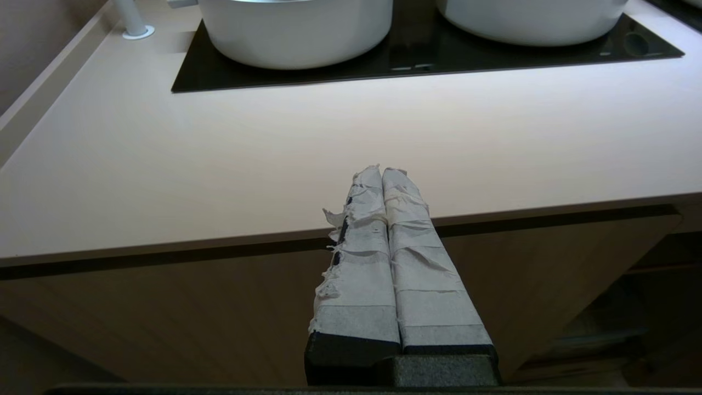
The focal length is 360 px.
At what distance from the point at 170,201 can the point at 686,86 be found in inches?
27.14

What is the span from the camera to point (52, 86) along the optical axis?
497 mm

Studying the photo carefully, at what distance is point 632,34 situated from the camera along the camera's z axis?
596mm

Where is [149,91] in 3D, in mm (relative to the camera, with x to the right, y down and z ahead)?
(-292, -157, 505)

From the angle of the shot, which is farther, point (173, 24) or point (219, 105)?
point (173, 24)

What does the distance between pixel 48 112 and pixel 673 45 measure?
3.133 ft

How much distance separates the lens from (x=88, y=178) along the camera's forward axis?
0.390 metres

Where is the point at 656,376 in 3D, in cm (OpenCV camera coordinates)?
(81.1, 46.9, 92.8)

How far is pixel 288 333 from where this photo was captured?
49.5 cm

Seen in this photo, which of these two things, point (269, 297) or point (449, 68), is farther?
point (449, 68)

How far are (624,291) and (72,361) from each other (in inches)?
48.58

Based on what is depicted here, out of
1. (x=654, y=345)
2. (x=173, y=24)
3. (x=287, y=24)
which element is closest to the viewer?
(x=287, y=24)

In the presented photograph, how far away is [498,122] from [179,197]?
385 millimetres

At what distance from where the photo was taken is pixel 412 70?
1.740 feet

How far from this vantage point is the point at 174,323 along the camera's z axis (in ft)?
1.432

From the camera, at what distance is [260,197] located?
0.366m

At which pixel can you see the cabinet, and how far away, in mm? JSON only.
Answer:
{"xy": [164, 317], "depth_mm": 422}

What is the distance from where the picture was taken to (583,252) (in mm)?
430
